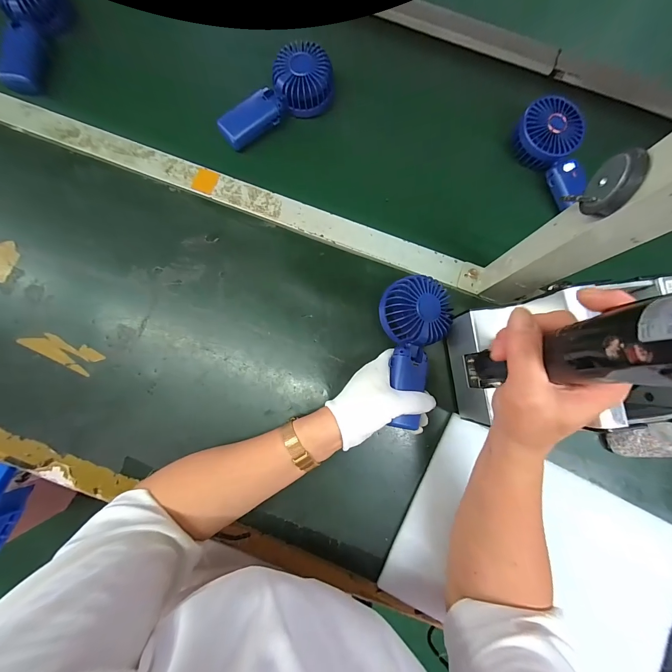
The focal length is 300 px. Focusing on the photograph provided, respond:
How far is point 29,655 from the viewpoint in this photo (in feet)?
0.489

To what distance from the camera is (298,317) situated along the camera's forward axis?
396mm

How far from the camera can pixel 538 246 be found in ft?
0.971

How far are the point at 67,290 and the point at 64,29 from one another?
1.324 ft

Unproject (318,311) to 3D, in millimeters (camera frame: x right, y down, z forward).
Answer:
(-23, -33, 400)

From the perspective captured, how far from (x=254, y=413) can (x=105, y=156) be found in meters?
0.407

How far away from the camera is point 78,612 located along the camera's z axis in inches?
6.78

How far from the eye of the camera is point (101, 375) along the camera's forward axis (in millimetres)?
374

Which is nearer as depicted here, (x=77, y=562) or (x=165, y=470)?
(x=77, y=562)

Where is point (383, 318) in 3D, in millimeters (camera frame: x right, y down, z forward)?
(58, -21, 365)

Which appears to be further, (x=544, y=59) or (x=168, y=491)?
(x=544, y=59)

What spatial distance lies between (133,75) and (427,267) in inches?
23.78

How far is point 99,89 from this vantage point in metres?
0.481

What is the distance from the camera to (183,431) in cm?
38.6

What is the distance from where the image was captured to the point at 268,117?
42.0 centimetres

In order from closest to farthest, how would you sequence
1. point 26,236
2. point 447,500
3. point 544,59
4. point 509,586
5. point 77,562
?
point 77,562 → point 509,586 → point 447,500 → point 26,236 → point 544,59

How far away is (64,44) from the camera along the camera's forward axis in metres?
0.446

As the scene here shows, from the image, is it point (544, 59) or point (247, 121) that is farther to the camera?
point (544, 59)

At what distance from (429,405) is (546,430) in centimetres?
13.5

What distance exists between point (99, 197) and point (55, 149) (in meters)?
0.084

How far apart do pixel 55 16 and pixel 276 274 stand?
501 mm

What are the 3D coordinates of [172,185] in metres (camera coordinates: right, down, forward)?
(-0.224, -0.206, 0.411)

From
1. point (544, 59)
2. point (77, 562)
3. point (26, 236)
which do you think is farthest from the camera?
point (544, 59)
